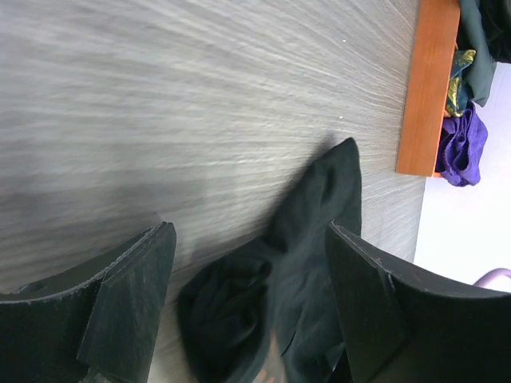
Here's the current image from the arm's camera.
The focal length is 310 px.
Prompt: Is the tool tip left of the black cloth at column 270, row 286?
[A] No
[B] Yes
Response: B

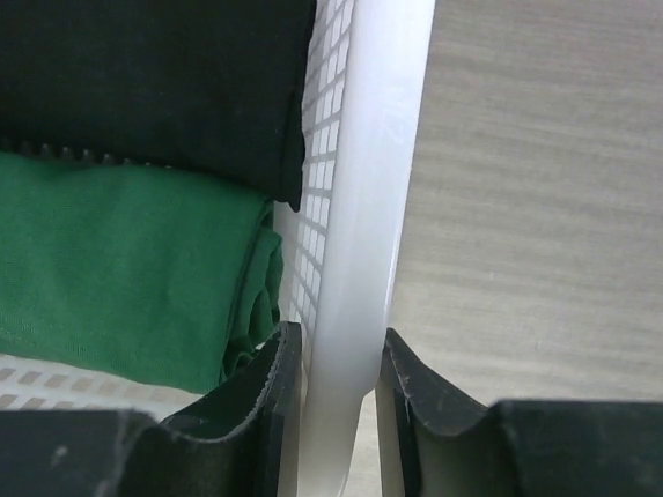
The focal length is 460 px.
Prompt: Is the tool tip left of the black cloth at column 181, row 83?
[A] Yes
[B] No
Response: B

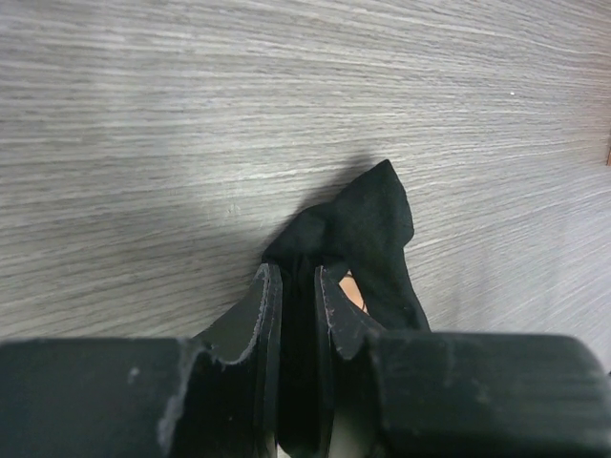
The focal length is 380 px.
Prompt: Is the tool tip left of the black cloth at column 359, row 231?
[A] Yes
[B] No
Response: A

